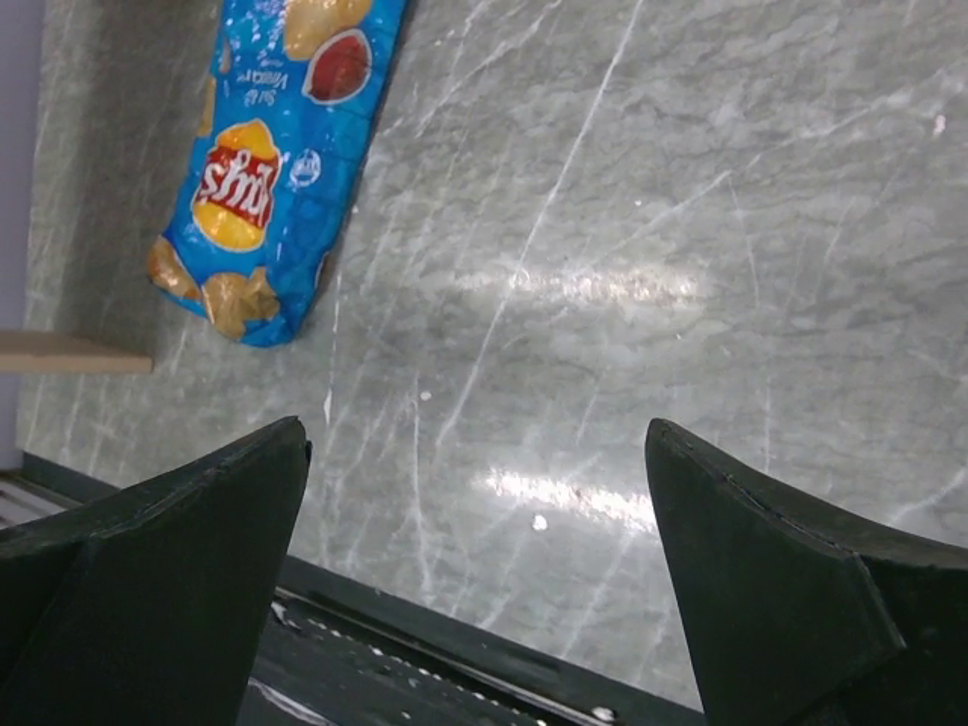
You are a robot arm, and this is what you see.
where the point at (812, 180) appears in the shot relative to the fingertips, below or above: Above.
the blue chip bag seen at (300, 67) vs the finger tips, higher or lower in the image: Higher.
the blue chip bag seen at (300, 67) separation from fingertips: 0.373 m.
